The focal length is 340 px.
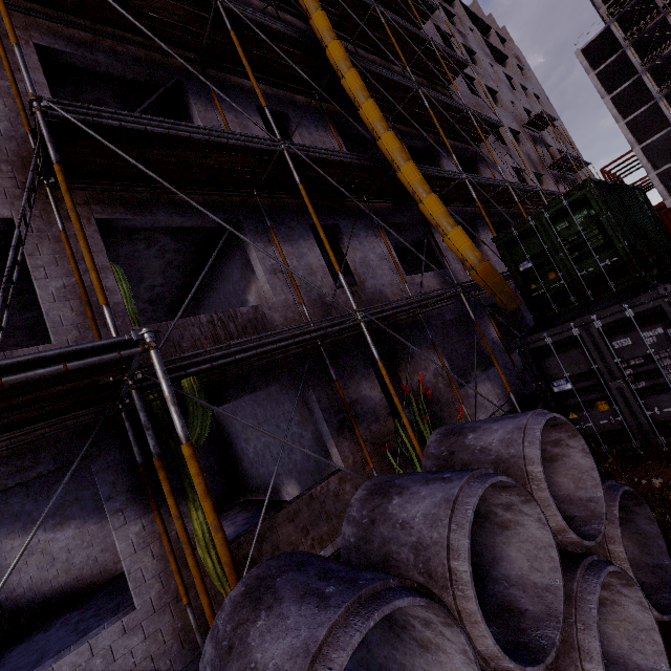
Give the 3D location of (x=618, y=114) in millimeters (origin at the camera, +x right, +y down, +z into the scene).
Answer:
(37635, -29396, 44688)

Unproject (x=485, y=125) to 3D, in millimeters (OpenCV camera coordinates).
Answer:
(7813, -10916, 17422)

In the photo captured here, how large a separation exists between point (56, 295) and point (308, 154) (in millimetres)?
5582

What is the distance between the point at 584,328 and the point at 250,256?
7071mm

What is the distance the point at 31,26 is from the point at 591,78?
63540mm

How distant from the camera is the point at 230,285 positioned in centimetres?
1007

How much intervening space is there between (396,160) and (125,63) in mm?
6616

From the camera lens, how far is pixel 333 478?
6977 mm

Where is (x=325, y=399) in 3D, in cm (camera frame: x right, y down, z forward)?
(-22, 145, 754)

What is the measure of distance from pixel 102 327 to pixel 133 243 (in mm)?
3356

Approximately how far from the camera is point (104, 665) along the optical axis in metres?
4.26

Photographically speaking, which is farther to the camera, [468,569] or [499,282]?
[499,282]

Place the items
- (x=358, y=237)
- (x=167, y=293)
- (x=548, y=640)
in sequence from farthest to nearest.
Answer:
(x=167, y=293) > (x=358, y=237) > (x=548, y=640)

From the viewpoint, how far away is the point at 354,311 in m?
6.54

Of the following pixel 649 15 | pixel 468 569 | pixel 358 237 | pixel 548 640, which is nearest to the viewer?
pixel 468 569

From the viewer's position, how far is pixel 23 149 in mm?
5844

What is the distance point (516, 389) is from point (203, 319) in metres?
11.2

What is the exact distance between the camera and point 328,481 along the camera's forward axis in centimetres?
689

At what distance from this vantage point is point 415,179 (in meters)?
7.79

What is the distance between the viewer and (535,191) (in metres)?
17.8

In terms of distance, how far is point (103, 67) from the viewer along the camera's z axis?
7504 mm

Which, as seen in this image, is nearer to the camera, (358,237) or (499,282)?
(499,282)

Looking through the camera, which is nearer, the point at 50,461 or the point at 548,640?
the point at 548,640
